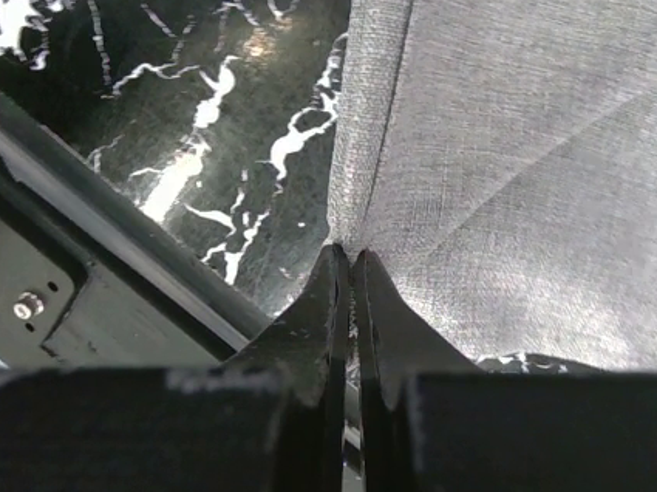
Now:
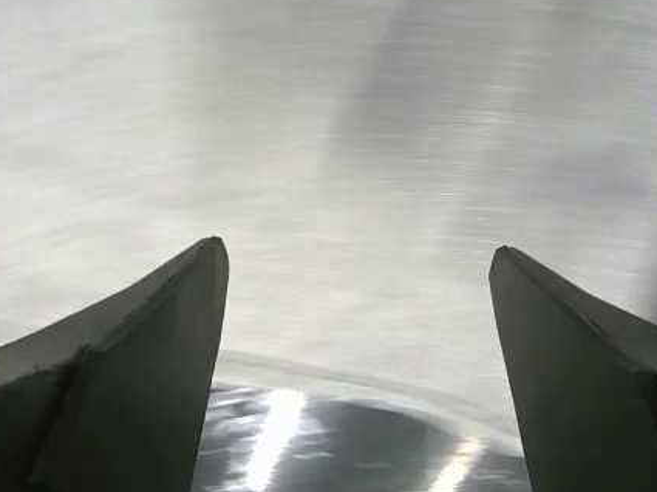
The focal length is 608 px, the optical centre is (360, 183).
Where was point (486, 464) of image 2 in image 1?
out of view
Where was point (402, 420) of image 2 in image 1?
out of view
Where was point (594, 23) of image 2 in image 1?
out of view
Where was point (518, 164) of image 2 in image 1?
out of view
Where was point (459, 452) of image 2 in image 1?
out of view
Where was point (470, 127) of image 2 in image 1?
out of view
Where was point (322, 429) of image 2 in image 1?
hidden
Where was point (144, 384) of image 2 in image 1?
on the gripper
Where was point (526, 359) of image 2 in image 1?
on the gripper
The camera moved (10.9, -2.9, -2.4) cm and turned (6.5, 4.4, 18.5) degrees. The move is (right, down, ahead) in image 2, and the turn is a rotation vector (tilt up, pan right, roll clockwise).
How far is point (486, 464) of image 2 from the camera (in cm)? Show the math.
Same point in image 1: out of view, so can't triangulate
Depth by eye ≈ 25.6 cm
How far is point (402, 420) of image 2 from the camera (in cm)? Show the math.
Same point in image 1: out of view, so can't triangulate
Depth by eye ≈ 25.1 cm
